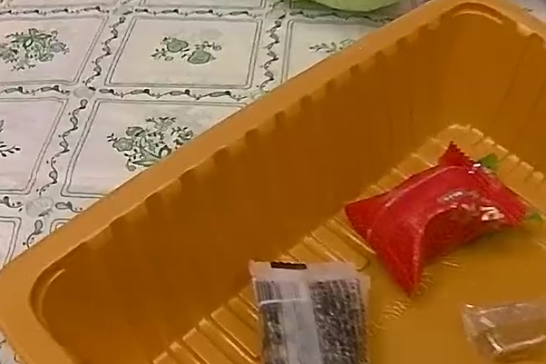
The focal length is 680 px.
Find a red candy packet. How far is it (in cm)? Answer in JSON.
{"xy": [447, 204], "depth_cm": 27.7}
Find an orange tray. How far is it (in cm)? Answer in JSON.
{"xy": [130, 314], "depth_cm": 23.8}
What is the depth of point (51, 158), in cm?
31.2
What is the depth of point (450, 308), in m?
0.285
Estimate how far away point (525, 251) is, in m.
0.309
